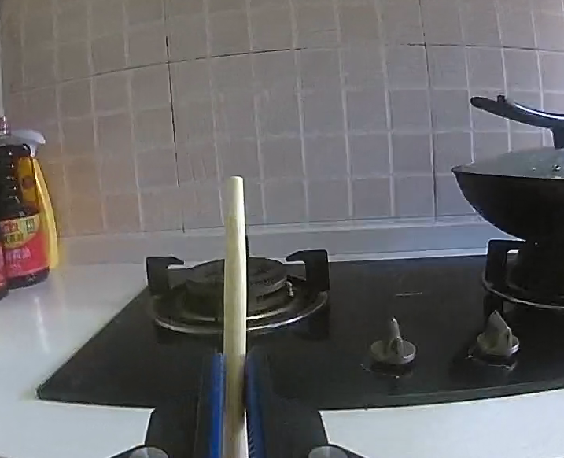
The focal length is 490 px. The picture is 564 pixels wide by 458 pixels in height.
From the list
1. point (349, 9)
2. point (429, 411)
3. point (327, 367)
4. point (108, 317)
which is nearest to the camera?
point (429, 411)

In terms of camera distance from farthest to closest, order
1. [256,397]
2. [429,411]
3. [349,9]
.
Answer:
[349,9], [429,411], [256,397]

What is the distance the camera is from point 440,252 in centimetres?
78.1

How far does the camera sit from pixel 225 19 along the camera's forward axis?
788 millimetres

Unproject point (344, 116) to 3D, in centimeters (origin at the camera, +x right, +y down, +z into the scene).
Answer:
(10.8, -19.1, 80.9)

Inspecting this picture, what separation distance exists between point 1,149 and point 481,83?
829 millimetres

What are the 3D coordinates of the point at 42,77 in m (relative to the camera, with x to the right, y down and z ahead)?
(-0.455, -0.299, 0.823)

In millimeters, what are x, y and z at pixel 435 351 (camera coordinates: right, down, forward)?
(143, 111, 423)

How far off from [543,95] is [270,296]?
2.073 ft

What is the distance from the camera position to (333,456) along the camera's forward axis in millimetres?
80

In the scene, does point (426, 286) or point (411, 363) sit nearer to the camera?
point (411, 363)

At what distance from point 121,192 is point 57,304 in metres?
0.284

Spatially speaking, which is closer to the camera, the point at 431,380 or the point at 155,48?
the point at 431,380

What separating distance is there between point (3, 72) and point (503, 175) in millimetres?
901

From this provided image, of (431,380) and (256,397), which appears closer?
(256,397)

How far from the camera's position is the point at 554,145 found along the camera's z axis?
0.544 m

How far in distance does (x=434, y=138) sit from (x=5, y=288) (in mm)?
757

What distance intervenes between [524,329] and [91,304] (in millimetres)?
544

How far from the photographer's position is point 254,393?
0.340 feet

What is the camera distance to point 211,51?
80.1 centimetres

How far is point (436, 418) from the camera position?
12.80 inches

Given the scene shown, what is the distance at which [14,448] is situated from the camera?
0.294 meters

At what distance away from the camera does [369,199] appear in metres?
0.832
